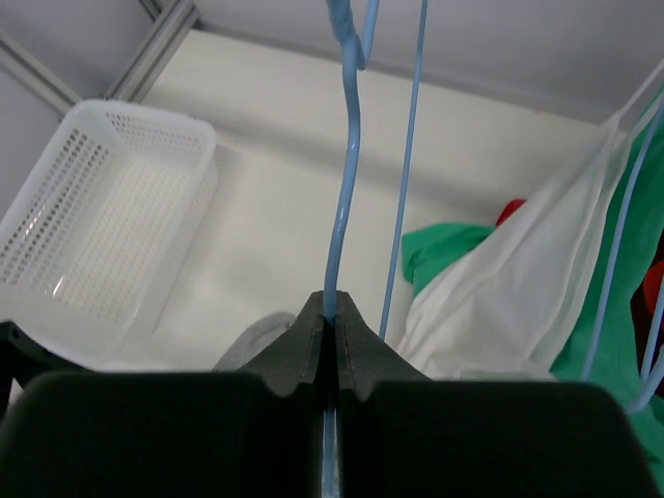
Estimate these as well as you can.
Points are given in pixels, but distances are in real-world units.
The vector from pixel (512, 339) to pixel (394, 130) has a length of 16 in.
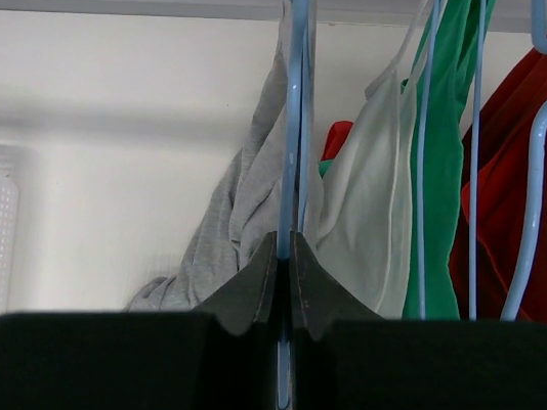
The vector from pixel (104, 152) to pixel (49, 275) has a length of 7 in.
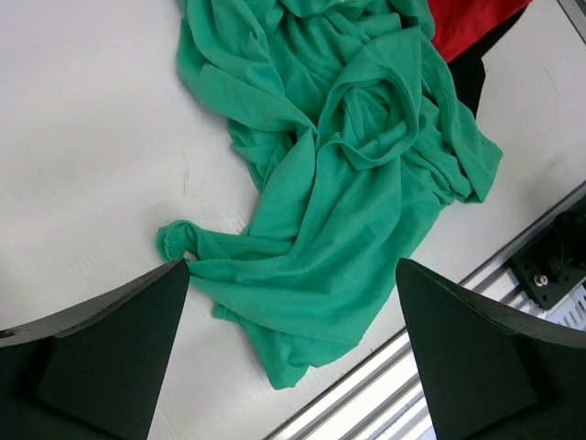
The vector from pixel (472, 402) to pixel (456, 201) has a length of 14 in.
